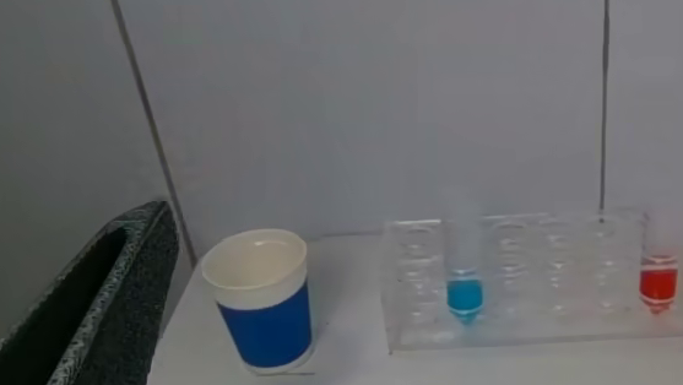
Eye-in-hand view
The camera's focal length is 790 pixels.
Input: Range to point column 651, row 133?
Output: 68.7cm
Input: Quick one: depth of point column 79, row 77?
Output: 76.5cm
Input: Between point column 44, row 95 and point column 79, row 77, how far is it?
Output: 4.4cm
Input: Using depth, how far is point column 651, row 133 from point column 81, row 60?
Output: 51.8cm
Input: Is it more than 100cm from the camera to point column 44, row 95?
Output: no
Input: Next, the distance between point column 325, row 150 and point column 668, row 186.
Output: 32.3cm
Input: Is the gap between the camera and point column 325, row 150 smaller than 33cm?
Output: no
